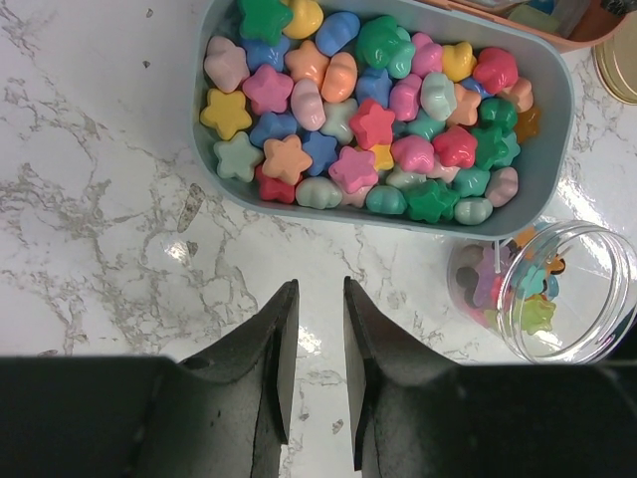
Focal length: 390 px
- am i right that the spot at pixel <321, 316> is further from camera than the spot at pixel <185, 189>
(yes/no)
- Yes.
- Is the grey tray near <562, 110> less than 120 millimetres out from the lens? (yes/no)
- No.
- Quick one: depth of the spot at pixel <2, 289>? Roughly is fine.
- Estimated at 189 millimetres.
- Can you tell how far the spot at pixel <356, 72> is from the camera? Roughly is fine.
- Around 190 millimetres.
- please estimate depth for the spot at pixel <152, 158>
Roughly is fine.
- I'd say 195 millimetres.
